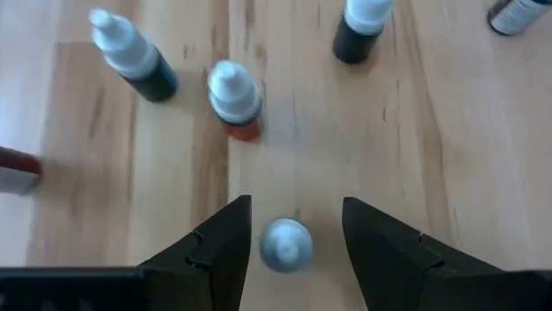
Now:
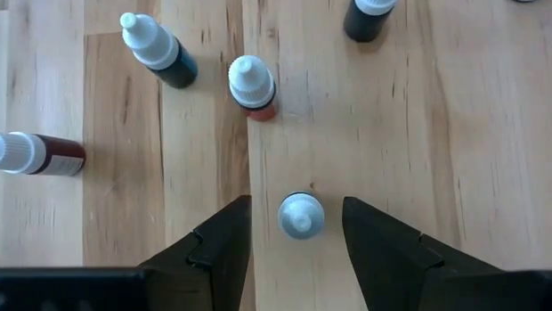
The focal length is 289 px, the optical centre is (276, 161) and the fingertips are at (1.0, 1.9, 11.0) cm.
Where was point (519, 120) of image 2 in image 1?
[511, 149]
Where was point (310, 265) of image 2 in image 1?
[294, 303]
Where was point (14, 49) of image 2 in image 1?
out of view
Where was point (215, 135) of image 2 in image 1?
[191, 155]
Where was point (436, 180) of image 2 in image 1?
[431, 208]
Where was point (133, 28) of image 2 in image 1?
[106, 27]
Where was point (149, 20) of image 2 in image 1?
[126, 22]
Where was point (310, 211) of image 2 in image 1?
[296, 239]
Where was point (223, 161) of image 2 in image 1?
[200, 184]
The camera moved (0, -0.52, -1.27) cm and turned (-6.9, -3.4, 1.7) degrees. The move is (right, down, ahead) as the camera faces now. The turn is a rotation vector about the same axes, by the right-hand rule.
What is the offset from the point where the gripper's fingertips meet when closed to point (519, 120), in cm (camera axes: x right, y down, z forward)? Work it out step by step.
Same point in image 1: (511, 149)
Lens distortion: small
Without the rotation = (511, 149) rotated by (6.9, 3.4, -1.7) degrees = (544, 104)
Shift in x = 544 - 519 = 25 px
Pixels from centre = 544 - 276 = 268 px
Depth = (focal length * move right - pixels from centre * move ahead) / shift = (289 * 0 - 268 * (-1.27)) / 25 = (0 - (-340.36)) / 25 = 340.36 / 25 = 13.6 cm
Right of the camera ≈ 11.6 cm
Down from the camera ≈ -1.9 cm
From the fingertips = (right, down, depth) - fingertips = (11.6, -1.9, 13.6) - (1.0, 1.9, 11.0) = (10.6, -3.8, 2.6) cm
Would closing now pinch that exact spot? no
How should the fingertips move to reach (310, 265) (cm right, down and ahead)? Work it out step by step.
Same point in image 1: (294, 303)
Lens distortion: small
Without the rotation = (294, 303) rotated by (6.9, 3.4, -1.7) degrees = (314, 262)
Shift in x = 314 - 310 = 4 px, too small to triangulate
Depth ≈ 13.9 cm
Right of the camera = (x - centre x) * depth / focal length = (310 - 276) * 13.9 / 289 = 1.6 cm
Down from the camera = (y - centre y) * depth / focal length = (265 - 161) * 13.9 / 289 = 5.0 cm
From the fingertips = (right, down, depth) - fingertips = (1.6, 5.0, 13.9) - (1.0, 1.9, 11.0) = (0.6, 3.1, 2.9) cm
Would closing now pinch that exact spot? no
